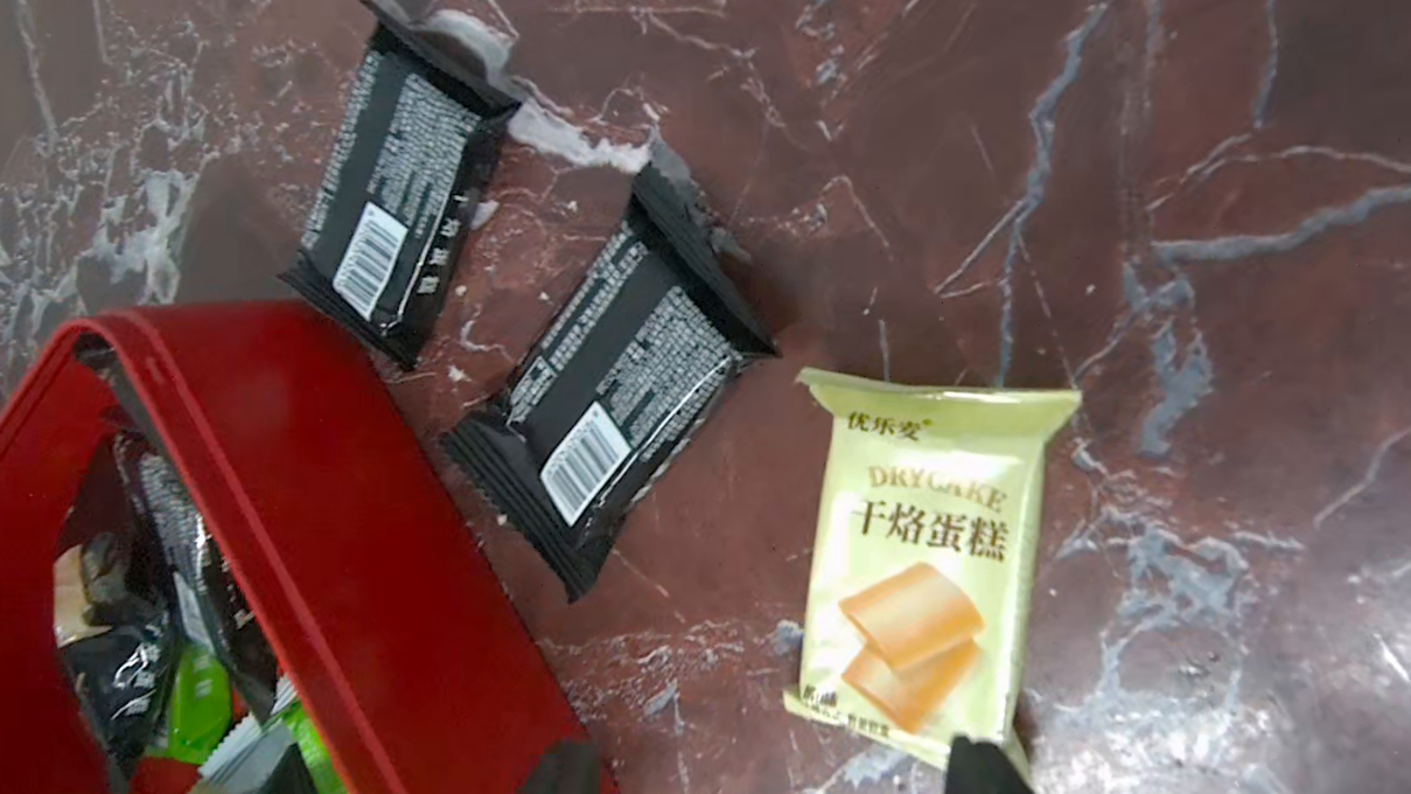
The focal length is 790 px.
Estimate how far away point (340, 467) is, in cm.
20.2
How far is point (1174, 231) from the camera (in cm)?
15.2
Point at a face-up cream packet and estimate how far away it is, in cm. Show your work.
Pixel: (929, 563)
Edges: (908, 752), (939, 386)
Apparent span = √((939 - 908)² + (752 - 386)²) = 367 px
Actual span ≈ 7.1 cm
Depth = focal length · actual span / apparent span = 790 · 7.1 / 367 = 15.3 cm
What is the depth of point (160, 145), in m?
0.26
